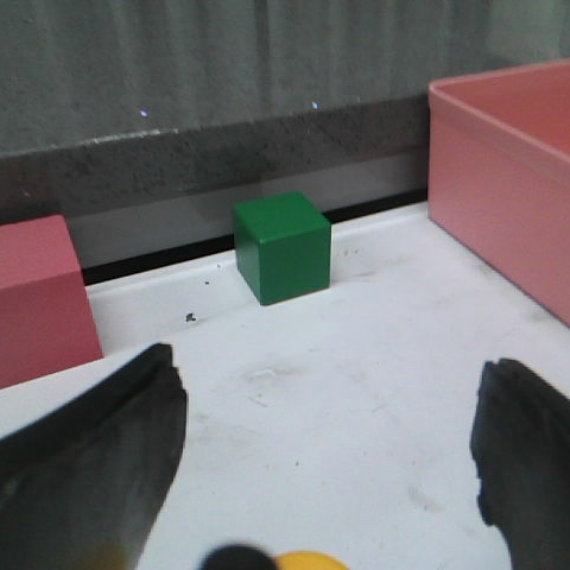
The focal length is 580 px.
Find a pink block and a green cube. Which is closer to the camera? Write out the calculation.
Pink block: at (27, 327), depth: about 29.4 cm
Green cube: at (282, 230), depth: about 35.2 cm
Depths: 29.4 < 35.2
Closer to the camera: pink block
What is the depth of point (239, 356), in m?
0.33
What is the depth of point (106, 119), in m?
0.36
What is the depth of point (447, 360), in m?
0.34
